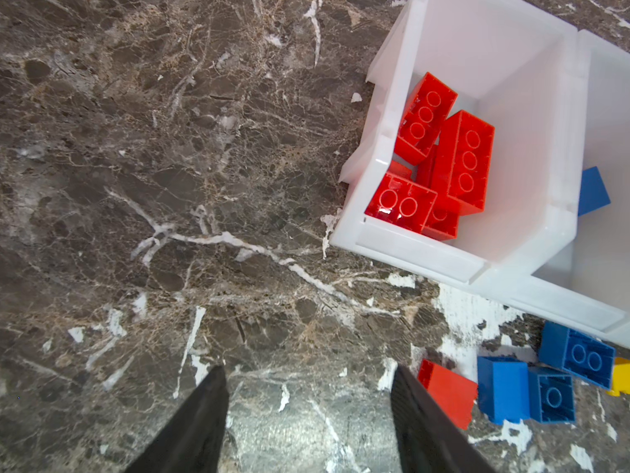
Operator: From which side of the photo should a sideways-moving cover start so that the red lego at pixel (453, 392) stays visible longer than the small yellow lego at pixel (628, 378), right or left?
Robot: right
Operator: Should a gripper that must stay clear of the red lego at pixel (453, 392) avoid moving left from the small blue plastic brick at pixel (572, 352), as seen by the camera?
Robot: yes
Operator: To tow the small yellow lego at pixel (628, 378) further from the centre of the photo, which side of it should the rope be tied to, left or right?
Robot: right
